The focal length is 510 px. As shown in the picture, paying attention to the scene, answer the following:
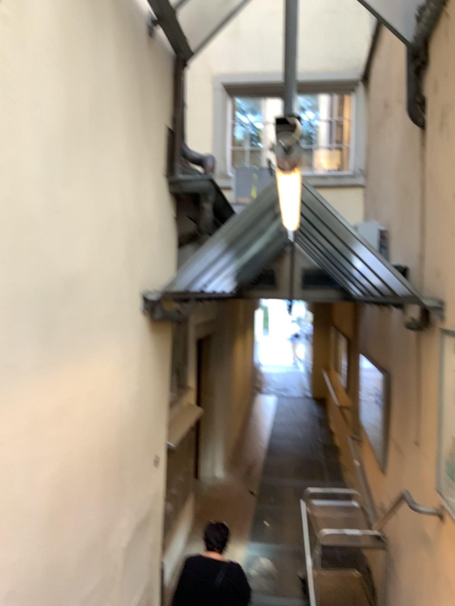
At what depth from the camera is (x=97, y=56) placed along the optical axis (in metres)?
2.43

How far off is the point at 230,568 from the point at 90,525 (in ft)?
4.21

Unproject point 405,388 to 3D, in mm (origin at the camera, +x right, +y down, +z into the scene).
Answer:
(1254, 618, 3617)

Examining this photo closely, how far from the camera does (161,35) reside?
3.29 meters

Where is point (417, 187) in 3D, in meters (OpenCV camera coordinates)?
(1.30, -0.79, 3.51)

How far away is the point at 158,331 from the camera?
3.73 metres

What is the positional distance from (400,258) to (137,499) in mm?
2583

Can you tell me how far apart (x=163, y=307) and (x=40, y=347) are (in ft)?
5.14

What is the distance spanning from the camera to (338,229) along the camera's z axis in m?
3.36

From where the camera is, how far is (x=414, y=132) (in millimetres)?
3557

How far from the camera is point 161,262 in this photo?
11.7 feet

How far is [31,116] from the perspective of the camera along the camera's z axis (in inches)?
73.7

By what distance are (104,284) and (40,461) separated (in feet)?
3.07

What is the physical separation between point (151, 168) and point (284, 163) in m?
2.20

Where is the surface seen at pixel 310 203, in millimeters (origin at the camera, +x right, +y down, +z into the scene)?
(554, -660, 3443)

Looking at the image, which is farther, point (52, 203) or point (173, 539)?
point (173, 539)

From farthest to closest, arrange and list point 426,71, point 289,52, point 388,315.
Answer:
point 388,315 > point 426,71 > point 289,52

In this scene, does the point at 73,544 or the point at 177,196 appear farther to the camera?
the point at 177,196

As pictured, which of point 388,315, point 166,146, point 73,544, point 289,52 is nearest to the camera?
point 289,52

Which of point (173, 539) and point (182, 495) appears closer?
point (173, 539)

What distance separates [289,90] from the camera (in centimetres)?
122

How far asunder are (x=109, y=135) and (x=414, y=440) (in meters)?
2.62

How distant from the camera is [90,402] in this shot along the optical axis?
98.7 inches
